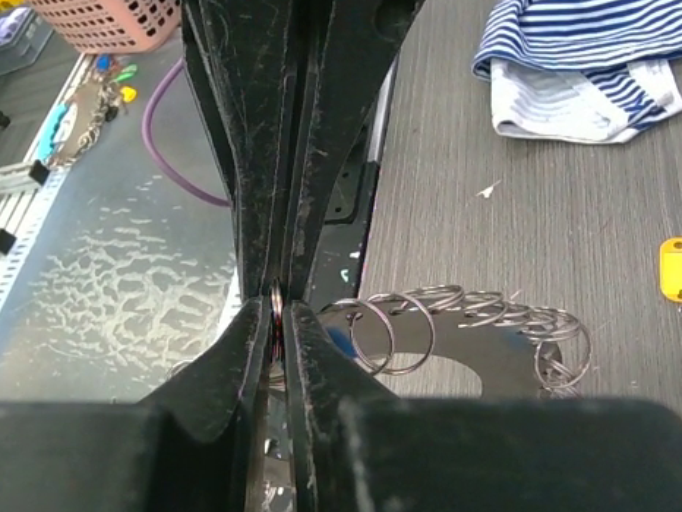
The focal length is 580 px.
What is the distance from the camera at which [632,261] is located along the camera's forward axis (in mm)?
416

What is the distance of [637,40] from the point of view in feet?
1.588

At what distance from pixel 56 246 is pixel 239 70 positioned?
670mm

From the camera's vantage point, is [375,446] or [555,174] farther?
[555,174]

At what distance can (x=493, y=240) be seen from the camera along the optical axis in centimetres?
46.6

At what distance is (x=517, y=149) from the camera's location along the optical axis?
50.1cm

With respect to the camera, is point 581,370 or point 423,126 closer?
point 581,370

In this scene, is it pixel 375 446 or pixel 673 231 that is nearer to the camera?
pixel 375 446

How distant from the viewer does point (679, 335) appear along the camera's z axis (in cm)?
38.1

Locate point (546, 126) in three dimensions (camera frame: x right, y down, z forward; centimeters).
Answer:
(16.7, -10.7, 48.6)

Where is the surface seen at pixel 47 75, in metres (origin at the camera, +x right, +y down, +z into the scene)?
(-1.563, -0.964, 2.893)

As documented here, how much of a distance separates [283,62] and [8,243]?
0.753 meters

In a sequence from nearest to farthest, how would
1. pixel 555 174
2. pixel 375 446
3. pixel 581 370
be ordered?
pixel 375 446
pixel 581 370
pixel 555 174

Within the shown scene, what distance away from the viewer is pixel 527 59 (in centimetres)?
50.1

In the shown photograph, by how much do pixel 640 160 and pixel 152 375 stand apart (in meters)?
0.446

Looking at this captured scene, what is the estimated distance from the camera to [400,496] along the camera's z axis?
0.112 ft

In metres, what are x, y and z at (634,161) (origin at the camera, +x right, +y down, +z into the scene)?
(0.221, -0.072, 0.454)

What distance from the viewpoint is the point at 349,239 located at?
0.520 metres

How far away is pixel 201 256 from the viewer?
57.9 centimetres

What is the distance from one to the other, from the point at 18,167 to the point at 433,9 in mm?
612

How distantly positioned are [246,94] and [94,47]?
0.909m

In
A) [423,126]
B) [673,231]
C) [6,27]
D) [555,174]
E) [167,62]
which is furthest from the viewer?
[6,27]

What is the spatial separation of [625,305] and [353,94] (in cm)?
34.7
